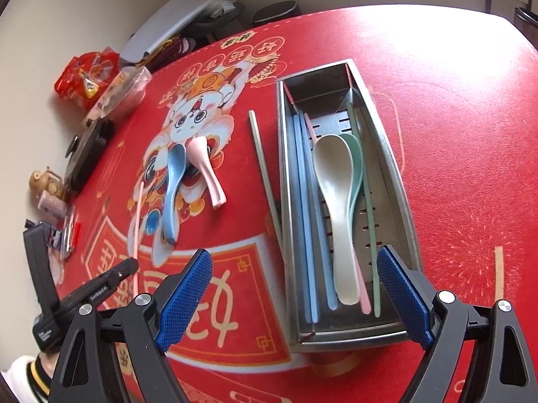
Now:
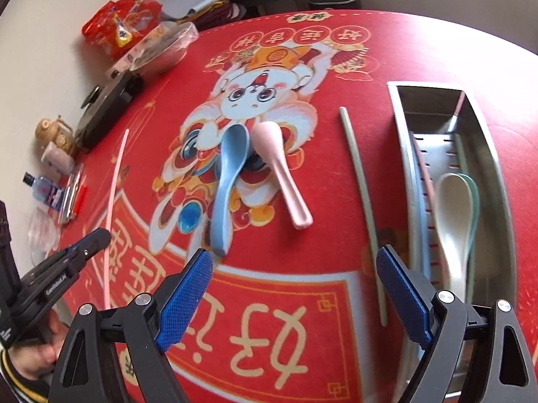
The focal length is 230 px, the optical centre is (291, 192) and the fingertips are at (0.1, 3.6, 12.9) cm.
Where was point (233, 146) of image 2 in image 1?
[175, 161]
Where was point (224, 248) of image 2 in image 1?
[173, 237]
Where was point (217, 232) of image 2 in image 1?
[167, 226]
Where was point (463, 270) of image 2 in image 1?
[347, 215]
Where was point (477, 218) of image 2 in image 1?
[362, 168]
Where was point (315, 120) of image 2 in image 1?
[232, 127]
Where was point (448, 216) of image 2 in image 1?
[328, 173]
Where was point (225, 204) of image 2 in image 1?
[171, 205]
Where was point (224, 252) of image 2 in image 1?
[174, 241]
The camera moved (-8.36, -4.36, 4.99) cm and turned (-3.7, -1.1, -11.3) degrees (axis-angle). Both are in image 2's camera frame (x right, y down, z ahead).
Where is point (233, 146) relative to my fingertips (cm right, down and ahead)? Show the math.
Same point in image 1: (175, 161)
Lens distortion: too large to triangulate
Depth: about 24.9 cm
Right of the camera: about -6.6 cm
Down from the camera: about -5.1 cm
Offset = (right, down, depth) - fingertips = (-6.6, -5.1, 24.9) - (0.1, 3.6, 12.9) = (-6.7, -8.7, 12.0) cm
If I closed now, would that point be between the fingertips? no
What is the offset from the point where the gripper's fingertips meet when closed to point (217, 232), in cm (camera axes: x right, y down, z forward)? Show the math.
Same point in image 1: (167, 226)
Lens distortion: too large to triangulate
Depth: about 20.5 cm
Right of the camera: about -7.0 cm
Down from the camera: about 3.8 cm
Offset = (right, down, depth) - fingertips = (-7.0, 3.8, 20.5) - (0.1, 3.6, 12.9) = (-7.1, 0.2, 7.6) cm
If I closed now, would that point be between the fingertips? no
